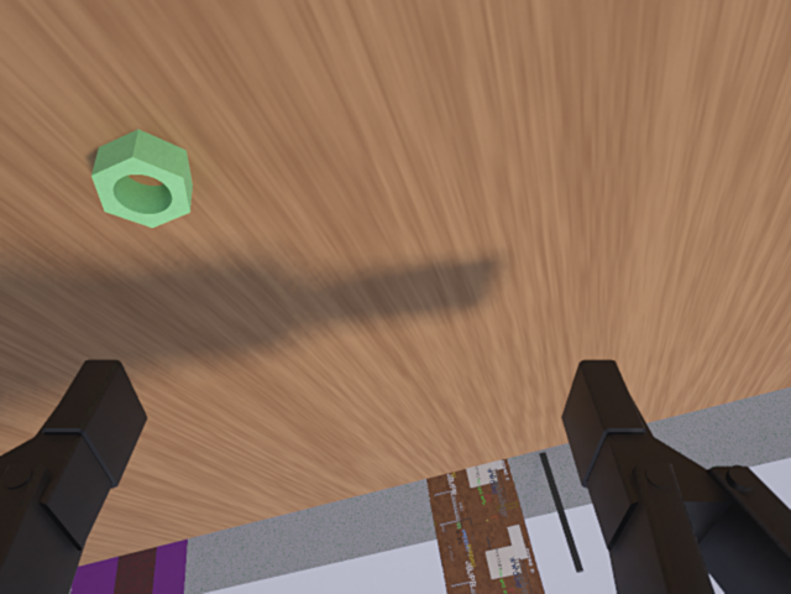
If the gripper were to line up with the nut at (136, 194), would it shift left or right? Should be left.
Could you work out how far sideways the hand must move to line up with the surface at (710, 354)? That's 0.148m to the right.
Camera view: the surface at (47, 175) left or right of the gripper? It's left for the surface at (47, 175).
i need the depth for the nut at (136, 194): It's about 0.110m away.
